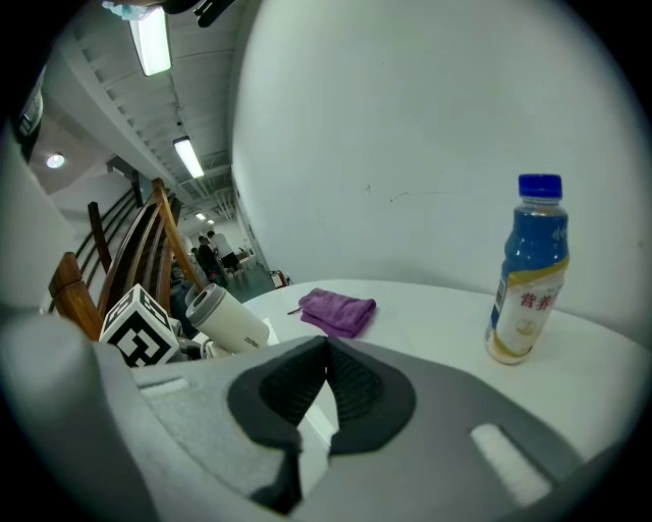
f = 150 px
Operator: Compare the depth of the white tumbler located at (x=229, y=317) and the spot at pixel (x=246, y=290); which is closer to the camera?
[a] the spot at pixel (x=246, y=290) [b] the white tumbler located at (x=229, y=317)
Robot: b
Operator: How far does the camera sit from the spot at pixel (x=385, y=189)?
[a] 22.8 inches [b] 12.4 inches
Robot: b
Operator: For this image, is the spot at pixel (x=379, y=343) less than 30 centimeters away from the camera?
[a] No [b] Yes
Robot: b
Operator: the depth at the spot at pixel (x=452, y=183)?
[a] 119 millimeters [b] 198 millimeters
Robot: b
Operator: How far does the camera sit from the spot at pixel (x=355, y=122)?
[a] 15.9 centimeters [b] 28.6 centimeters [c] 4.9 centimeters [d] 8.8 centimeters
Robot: b
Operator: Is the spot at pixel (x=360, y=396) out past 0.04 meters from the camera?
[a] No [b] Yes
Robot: b
